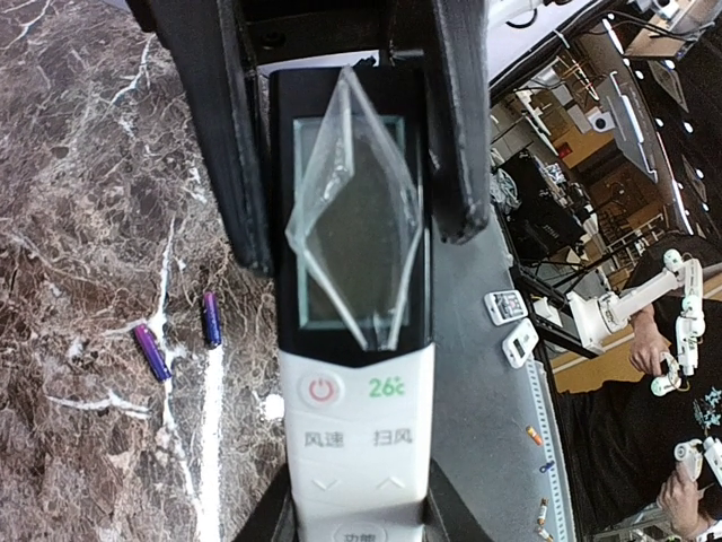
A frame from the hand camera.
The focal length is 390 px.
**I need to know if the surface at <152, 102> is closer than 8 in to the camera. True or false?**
False.

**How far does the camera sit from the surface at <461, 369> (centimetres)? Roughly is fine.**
48 cm.

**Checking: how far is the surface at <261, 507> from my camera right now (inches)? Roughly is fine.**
3 in.

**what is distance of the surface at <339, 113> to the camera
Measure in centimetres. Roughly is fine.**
6 cm.

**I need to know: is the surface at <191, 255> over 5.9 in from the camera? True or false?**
True.

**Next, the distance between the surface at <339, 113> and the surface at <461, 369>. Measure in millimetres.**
464 mm.

